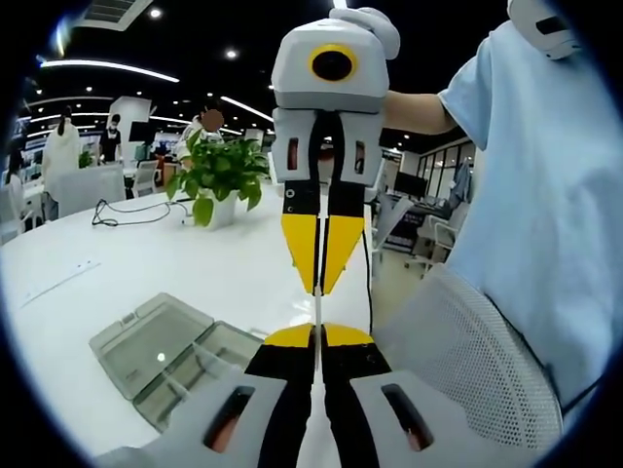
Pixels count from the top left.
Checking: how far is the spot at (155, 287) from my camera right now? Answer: About 285 mm from the camera.
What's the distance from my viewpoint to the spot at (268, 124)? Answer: Somewhere near 4920 mm.
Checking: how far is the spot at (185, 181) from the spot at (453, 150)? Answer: Looks like 5602 mm.
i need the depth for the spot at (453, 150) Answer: Maybe 4077 mm.
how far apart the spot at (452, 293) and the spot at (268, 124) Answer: My estimate is 5786 mm.
